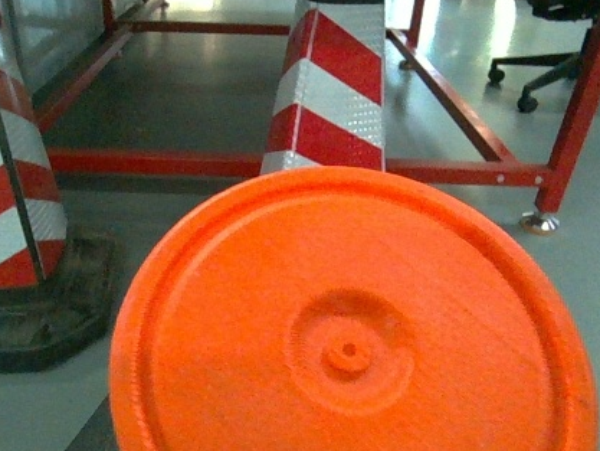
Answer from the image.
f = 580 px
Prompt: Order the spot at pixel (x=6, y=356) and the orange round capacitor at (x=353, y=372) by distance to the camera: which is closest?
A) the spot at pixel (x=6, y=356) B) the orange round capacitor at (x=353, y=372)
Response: B

